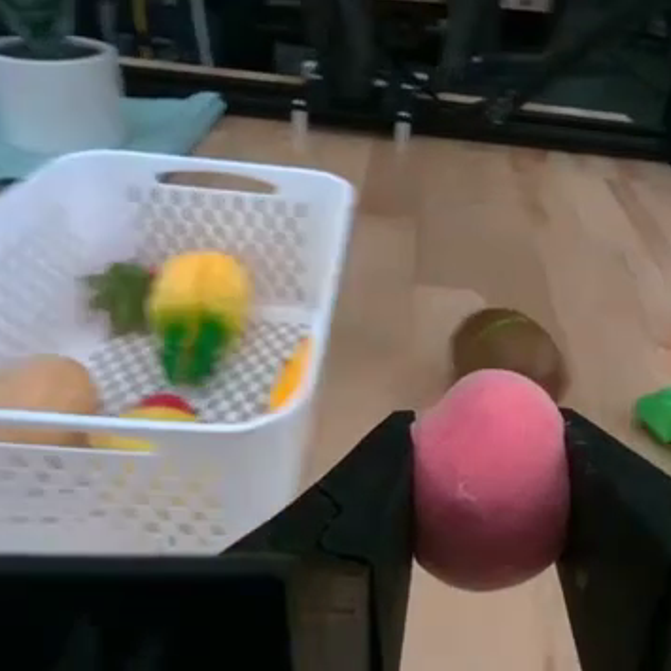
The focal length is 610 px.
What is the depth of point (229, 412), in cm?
28.5
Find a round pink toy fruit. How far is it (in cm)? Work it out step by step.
Location: (490, 477)
Edges: (486, 369), (496, 588)
Apparent size = sqrt((496 - 486)**2 + (588 - 369)**2) = 219 px
Real size ~ 3.4 cm
Distance from the camera = focal length * real size / apparent size = 610 * 3.4 / 219 = 9.5 cm
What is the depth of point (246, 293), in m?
0.32
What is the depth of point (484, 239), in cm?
47.1
